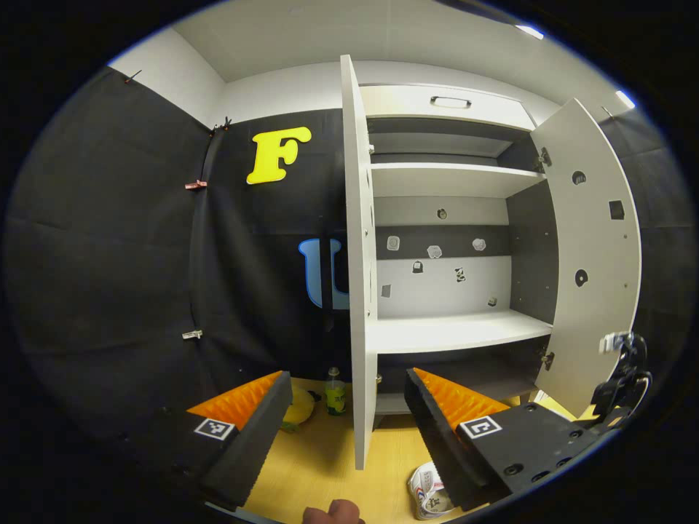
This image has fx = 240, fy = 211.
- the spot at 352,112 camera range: 230 mm.
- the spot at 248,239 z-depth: 887 mm.
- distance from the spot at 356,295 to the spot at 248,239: 787 mm.
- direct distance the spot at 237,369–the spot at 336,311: 560 mm.
